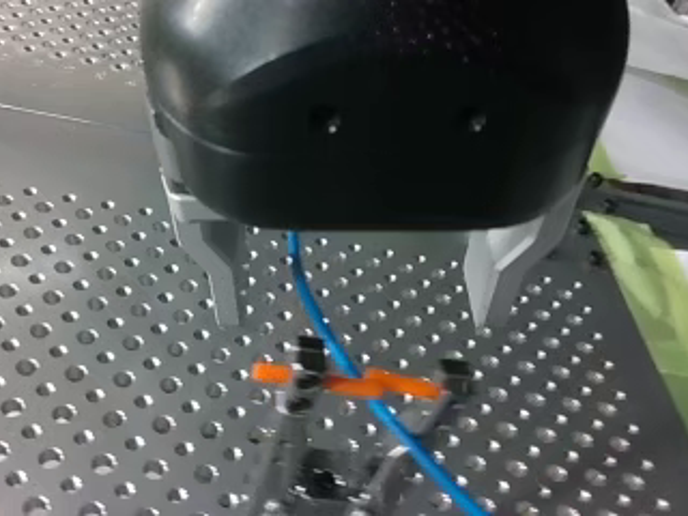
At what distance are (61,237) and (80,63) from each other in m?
0.17

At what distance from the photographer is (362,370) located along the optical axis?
0.32 meters

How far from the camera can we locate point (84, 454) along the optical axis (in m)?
0.25

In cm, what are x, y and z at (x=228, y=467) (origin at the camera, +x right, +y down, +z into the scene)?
(-4.7, 8.6, 26.5)

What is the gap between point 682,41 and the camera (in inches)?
31.96

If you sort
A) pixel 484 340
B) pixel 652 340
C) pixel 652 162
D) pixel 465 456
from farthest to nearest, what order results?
pixel 652 162 > pixel 652 340 > pixel 484 340 > pixel 465 456

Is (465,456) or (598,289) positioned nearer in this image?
(465,456)

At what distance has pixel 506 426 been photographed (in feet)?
1.05

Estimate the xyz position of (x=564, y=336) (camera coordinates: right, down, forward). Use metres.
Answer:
(0.123, 0.044, 0.372)

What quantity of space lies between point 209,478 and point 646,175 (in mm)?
423

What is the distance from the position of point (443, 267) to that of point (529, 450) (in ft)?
0.38

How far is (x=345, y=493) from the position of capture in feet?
0.46

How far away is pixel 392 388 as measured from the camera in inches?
4.51

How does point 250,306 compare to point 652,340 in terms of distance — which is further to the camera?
point 652,340

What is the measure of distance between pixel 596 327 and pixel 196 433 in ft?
0.78

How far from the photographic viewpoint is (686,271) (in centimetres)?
43.6

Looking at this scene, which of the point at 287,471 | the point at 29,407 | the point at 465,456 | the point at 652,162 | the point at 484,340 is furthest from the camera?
the point at 652,162

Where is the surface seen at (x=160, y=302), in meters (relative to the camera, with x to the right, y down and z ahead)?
(-0.090, 0.022, 0.315)

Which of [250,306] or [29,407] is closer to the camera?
[29,407]

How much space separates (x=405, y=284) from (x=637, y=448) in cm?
14.2

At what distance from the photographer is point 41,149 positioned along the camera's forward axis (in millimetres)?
371

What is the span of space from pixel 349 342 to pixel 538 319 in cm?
11.9

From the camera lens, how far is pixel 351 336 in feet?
1.08
